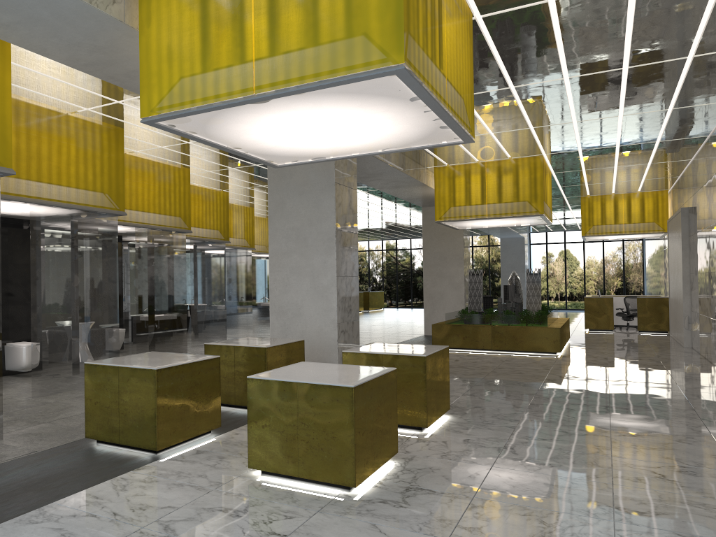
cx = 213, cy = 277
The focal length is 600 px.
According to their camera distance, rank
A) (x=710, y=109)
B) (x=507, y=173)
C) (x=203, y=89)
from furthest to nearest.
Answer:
(x=507, y=173) → (x=710, y=109) → (x=203, y=89)

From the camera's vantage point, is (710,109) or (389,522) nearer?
(389,522)

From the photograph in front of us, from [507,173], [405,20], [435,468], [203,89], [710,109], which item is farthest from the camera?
[507,173]

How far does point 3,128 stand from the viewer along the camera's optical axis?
339 inches

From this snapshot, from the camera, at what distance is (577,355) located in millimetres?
17646

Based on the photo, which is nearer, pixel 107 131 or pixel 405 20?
pixel 405 20

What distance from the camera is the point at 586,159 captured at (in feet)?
59.7

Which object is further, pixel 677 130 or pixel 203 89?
pixel 677 130

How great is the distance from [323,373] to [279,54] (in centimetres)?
359

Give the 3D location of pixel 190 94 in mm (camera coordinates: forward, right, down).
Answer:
(6597, -241, -2029)

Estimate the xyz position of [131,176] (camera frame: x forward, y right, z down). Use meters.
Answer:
(16.57, -2.26, -2.80)

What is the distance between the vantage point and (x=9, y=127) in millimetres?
8699

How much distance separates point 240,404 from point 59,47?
20.8 feet

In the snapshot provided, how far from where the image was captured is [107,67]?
860cm

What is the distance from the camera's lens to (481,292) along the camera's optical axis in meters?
20.8

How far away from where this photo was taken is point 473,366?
1556 centimetres

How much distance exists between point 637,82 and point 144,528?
11874 millimetres

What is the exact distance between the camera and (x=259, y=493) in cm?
630

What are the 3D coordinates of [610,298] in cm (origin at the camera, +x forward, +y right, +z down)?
(2543, 1695, 88)

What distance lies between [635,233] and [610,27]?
67.0ft

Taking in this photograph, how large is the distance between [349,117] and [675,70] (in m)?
7.70

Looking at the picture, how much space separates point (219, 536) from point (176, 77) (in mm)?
4769

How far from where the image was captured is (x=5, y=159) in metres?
8.63
